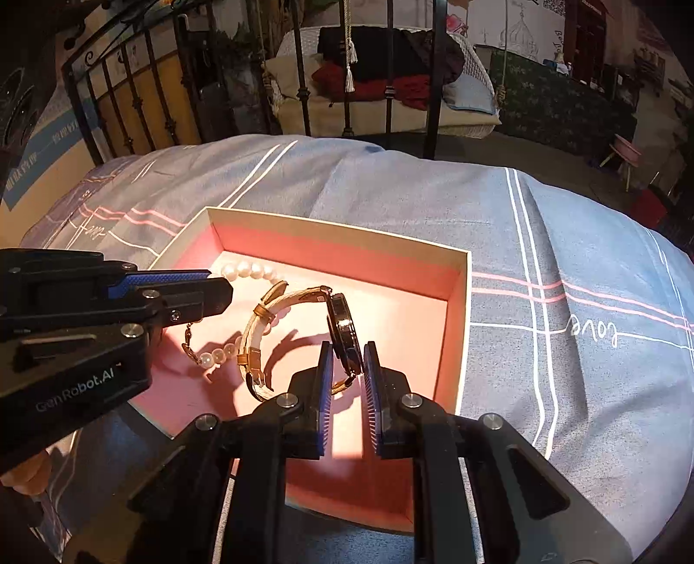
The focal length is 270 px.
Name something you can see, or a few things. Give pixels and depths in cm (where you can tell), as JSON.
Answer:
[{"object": "open pink-lined box", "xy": [459, 303]}, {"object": "wristwatch", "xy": [342, 326], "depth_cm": 10.9}]

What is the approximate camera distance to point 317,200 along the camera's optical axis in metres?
0.25

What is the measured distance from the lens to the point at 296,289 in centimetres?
19.4

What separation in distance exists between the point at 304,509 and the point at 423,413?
0.10 m

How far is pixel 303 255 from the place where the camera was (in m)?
0.19

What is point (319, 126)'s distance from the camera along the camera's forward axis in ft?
3.36

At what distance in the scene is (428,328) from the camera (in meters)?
0.17

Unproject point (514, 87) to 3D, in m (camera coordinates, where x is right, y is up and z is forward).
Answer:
(1.283, 1.470, 1.329)

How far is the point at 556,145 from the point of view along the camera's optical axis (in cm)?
156.0

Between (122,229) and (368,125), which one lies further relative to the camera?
(368,125)

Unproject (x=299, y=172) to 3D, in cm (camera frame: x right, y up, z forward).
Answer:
(-5.4, 12.5, 28.9)

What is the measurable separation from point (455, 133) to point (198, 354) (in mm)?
1298

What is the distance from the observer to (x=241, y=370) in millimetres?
113

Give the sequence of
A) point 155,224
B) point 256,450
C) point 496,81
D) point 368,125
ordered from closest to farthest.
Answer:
point 256,450 < point 155,224 < point 368,125 < point 496,81

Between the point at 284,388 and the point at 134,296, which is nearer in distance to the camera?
the point at 134,296

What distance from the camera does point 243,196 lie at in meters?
0.27

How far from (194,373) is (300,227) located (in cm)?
12.4

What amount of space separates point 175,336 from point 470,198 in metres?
0.30
